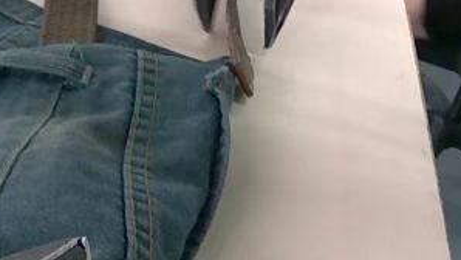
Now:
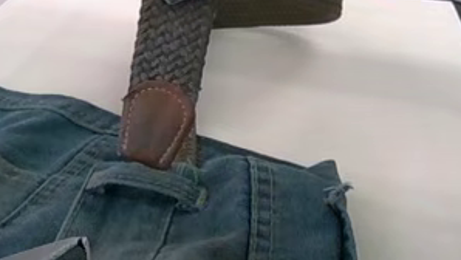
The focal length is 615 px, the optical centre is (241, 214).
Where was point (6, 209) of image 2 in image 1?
out of view
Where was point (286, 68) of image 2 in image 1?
out of view
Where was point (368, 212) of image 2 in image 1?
[260, 105]
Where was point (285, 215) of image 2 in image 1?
[174, 100]
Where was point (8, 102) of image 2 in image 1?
out of view
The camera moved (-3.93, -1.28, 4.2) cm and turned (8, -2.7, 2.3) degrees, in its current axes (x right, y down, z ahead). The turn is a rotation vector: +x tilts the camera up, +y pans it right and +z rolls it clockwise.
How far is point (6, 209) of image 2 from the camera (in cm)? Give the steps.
Match in image 1: out of view, so can't triangulate
Depth ≈ 27.7 cm
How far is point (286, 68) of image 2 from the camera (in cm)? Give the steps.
Match in image 1: out of view, so can't triangulate
Depth ≈ 44.3 cm
